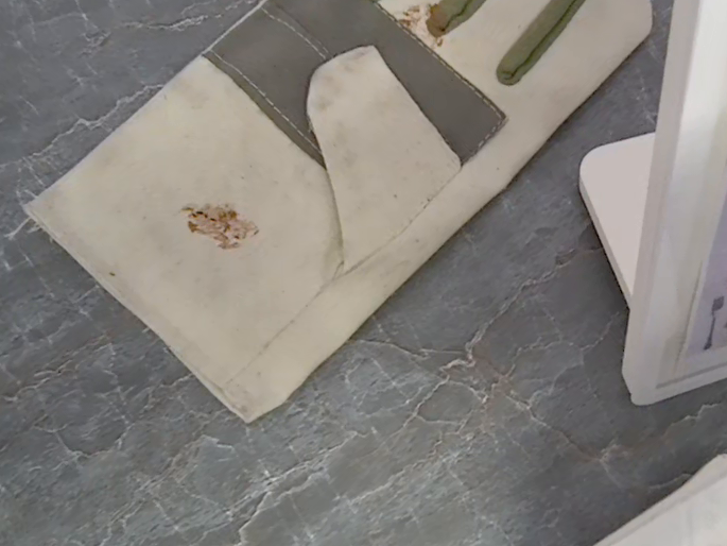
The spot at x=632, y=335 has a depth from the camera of 240 millimeters.
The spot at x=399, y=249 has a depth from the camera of 307 millimeters.
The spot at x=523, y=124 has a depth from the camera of 319 millimeters.
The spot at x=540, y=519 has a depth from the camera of 265 millimeters.
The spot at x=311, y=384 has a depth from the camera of 300 millimeters.
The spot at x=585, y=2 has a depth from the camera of 333 millimeters.
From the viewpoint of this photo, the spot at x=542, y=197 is 312 millimeters away.
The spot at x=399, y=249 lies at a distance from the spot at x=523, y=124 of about 78 millimeters.
